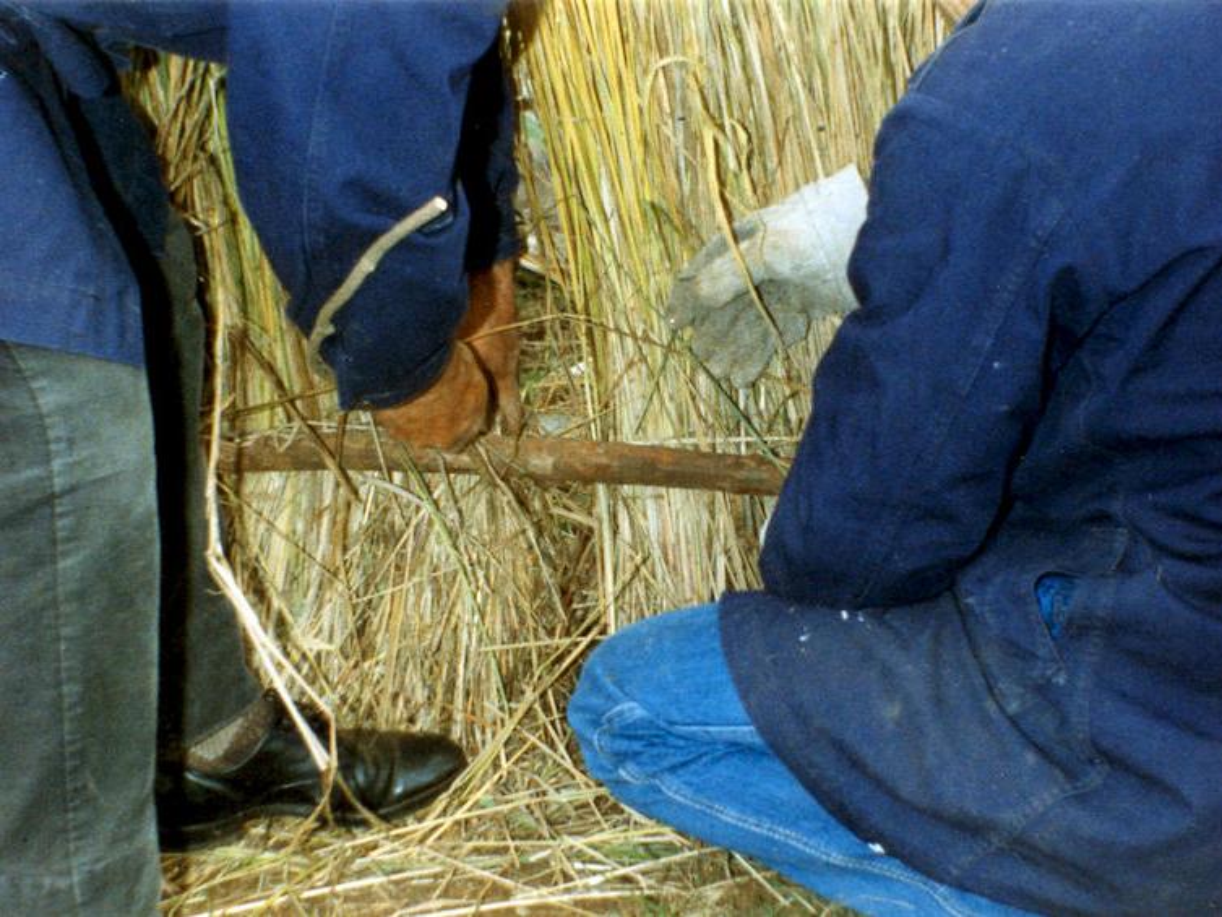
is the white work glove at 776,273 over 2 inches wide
yes
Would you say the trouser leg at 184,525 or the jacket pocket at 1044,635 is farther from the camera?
Looks like the trouser leg.
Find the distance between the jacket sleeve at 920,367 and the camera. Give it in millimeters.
Roughly 1306 millimeters from the viewpoint.
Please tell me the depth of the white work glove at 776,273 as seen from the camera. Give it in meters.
Estimated at 1.634 meters.
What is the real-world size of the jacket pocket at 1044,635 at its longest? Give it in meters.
Looks like 0.192 meters.
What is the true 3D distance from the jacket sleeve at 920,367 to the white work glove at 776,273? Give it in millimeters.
About 350 millimeters apart.
